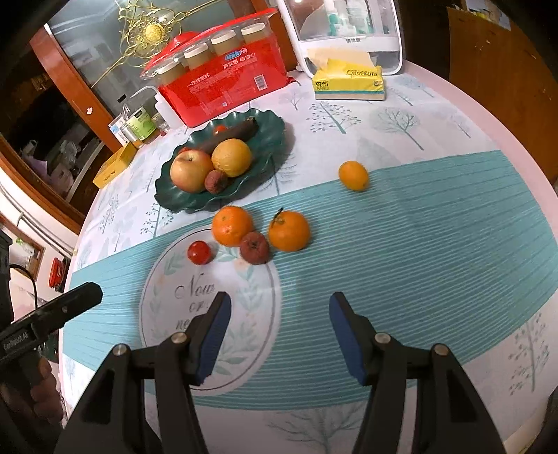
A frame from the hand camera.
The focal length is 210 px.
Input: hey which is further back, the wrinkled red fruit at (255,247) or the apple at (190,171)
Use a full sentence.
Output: Between the wrinkled red fruit at (255,247) and the apple at (190,171), the object deeper in the scene is the apple.
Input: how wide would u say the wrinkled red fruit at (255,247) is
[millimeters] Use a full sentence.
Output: For the wrinkled red fruit at (255,247), the width is 29 mm.
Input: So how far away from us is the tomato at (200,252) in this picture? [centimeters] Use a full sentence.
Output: The camera is separated from the tomato at (200,252) by 22.4 cm.
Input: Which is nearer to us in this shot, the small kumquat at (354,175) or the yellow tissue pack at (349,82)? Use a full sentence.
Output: The nearer to the camera, of the small kumquat at (354,175) and the yellow tissue pack at (349,82), is the small kumquat.
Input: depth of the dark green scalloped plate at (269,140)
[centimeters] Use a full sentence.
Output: Looking through the camera, the dark green scalloped plate at (269,140) is about 30.1 cm away.
